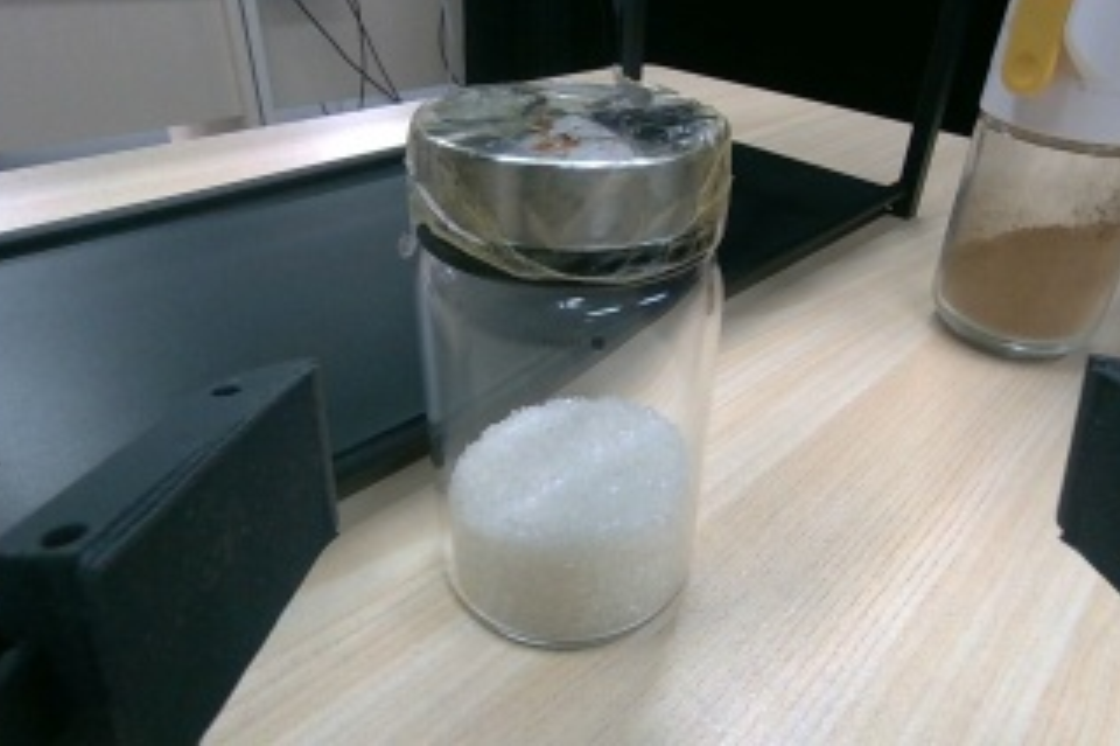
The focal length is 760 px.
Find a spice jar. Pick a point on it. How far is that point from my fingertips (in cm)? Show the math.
Where the fingertips would meet: pixel (698, 377), depth ~ 11.4 cm
Spice jar: pixel (568, 173), depth ~ 11.6 cm
Ahead = object depth - fingertip depth = 11.6 - 11.4 = 0.2 cm
Right of the fingertips ~ -2.0 cm
Down from the fingertips ~ -3.1 cm
Straight-line distance = sqrt(ahead**2 + right**2 + down**2) = sqrt(0.2**2 + (-2.0)**2 + (-3.1)**2) = 3.7 cm
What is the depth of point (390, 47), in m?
1.753
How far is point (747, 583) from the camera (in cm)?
18.5
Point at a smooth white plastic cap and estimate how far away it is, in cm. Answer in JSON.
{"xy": [1114, 19], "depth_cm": 21.8}
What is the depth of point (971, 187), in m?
0.267
